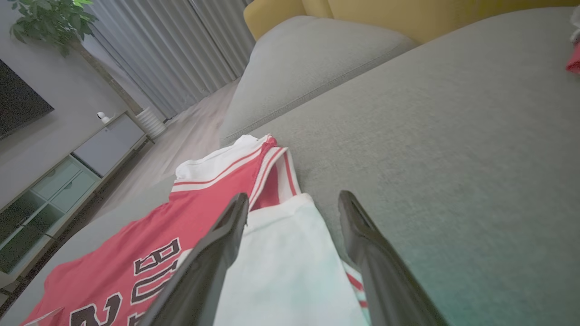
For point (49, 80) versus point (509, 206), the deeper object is point (49, 80).
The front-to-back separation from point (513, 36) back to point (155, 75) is 311.3 cm.
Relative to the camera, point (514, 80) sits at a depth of 18.2 cm.
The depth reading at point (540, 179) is 12.1 cm.
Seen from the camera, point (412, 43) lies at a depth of 50.6 cm.
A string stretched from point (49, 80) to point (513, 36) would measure 349.4 cm.
